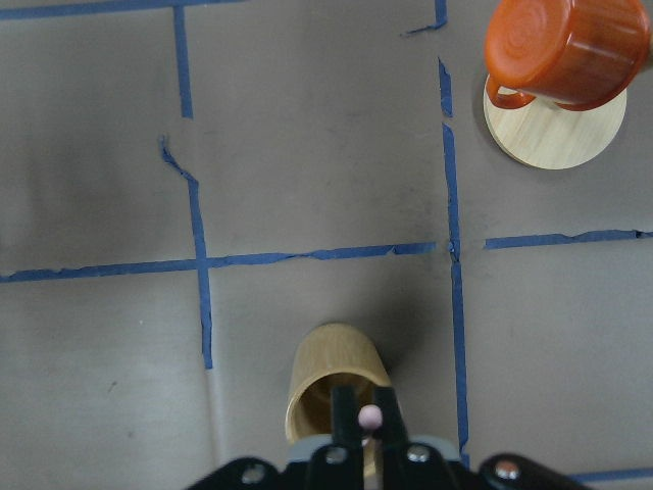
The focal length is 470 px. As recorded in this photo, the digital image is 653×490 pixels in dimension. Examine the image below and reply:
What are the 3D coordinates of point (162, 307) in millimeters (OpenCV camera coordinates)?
(-159, 62, 441)

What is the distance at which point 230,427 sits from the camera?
0.45 meters

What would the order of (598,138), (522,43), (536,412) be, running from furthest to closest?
(536,412) > (598,138) > (522,43)

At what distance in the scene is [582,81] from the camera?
0.29 m

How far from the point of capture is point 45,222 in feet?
1.43

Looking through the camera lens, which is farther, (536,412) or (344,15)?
(536,412)

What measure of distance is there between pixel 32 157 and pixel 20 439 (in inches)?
10.60

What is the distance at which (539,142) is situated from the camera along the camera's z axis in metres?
0.42

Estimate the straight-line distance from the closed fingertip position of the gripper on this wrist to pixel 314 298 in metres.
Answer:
0.28

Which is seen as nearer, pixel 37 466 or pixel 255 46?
pixel 255 46

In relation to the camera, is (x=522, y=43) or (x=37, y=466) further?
(x=37, y=466)

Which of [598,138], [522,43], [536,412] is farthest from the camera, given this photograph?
[536,412]

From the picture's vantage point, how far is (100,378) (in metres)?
0.45

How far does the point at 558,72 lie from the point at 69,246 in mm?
423

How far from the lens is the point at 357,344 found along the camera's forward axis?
38.3 cm

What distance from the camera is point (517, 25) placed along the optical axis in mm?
290

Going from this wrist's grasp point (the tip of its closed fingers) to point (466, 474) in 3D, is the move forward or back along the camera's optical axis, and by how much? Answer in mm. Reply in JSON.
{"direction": "back", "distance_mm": 46}

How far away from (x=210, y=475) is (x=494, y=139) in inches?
15.69

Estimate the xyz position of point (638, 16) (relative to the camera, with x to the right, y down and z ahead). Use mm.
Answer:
(180, -133, 275)

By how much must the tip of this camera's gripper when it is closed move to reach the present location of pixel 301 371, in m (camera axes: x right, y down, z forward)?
(-0.034, 0.036, 0.192)

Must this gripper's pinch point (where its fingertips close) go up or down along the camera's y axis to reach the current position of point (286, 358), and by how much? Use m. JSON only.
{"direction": "down", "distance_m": 0.051}

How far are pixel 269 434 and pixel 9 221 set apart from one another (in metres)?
0.31

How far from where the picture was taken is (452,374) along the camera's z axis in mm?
448

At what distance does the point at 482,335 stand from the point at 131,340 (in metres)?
0.33

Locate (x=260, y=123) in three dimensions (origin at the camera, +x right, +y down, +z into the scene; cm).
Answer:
(-6.6, -10.8, 43.0)

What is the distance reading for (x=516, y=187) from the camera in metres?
0.44

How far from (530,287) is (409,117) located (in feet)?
0.64
